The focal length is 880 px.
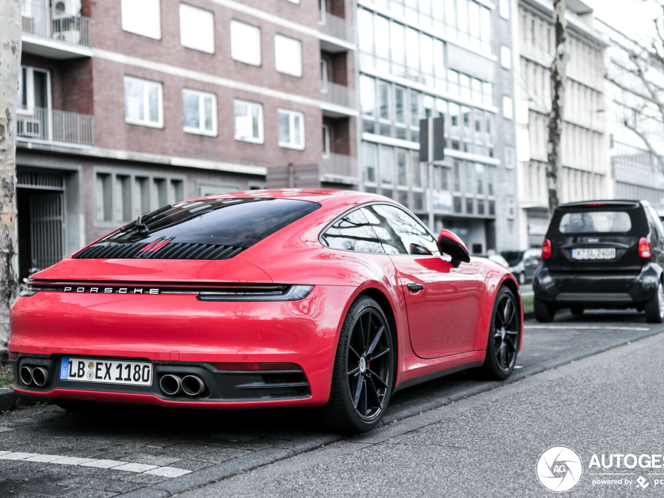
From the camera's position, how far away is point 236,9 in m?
29.1

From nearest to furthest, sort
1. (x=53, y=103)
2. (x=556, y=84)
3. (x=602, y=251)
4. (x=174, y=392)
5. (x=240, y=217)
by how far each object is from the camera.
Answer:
1. (x=174, y=392)
2. (x=240, y=217)
3. (x=602, y=251)
4. (x=556, y=84)
5. (x=53, y=103)

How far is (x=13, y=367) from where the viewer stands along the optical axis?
15.9ft

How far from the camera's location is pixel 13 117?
277 inches

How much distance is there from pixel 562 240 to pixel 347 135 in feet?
80.9

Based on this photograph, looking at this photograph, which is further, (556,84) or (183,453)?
(556,84)

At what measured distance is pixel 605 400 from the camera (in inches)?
235

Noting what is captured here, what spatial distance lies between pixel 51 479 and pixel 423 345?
2547mm

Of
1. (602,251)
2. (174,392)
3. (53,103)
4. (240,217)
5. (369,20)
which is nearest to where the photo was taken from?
(174,392)

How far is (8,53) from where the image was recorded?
697 centimetres

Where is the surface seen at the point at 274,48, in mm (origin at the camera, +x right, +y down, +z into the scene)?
(-2009, -6983, 30702)

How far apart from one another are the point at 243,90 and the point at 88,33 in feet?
21.4

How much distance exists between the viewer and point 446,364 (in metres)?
6.04

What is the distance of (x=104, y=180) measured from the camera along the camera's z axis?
983 inches

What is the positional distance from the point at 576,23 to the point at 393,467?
59.9m

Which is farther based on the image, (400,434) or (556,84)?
(556,84)

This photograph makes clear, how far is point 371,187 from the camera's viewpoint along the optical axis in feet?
124

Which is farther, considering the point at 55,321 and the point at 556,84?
the point at 556,84

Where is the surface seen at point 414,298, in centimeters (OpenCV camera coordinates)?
(52, 31, 555)

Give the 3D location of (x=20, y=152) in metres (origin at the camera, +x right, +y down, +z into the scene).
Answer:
(-7.89, -2.44, 22.47)

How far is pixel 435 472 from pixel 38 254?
22.6 meters

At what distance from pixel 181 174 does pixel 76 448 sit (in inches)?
903

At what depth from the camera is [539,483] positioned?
3.88 m
